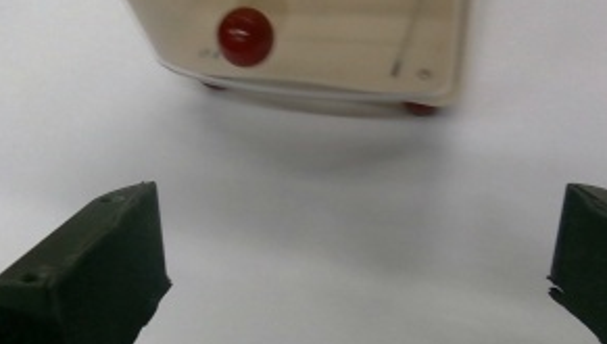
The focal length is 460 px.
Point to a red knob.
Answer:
[247, 36]

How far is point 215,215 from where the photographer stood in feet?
0.56

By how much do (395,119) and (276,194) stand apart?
5.5 cm

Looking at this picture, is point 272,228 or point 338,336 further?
point 272,228

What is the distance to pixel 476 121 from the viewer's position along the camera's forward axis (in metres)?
0.17

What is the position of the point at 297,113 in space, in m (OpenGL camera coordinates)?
(-0.002, 0.025, -0.191)

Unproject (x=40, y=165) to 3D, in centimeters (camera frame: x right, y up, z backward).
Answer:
(-11.7, 0.3, -20.6)

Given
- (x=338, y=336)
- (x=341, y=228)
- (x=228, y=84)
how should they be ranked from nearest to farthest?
1. (x=338, y=336)
2. (x=341, y=228)
3. (x=228, y=84)

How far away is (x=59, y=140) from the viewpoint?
213mm

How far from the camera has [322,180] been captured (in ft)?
0.55

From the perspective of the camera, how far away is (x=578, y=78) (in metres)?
0.17

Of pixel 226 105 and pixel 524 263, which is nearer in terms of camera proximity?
pixel 524 263

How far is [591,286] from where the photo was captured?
0.266 feet

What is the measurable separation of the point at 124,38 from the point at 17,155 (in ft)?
0.28

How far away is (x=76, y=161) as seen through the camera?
0.20m

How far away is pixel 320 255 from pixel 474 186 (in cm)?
5.8

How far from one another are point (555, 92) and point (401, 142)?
6.2 centimetres

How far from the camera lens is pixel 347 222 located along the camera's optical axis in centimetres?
15.6
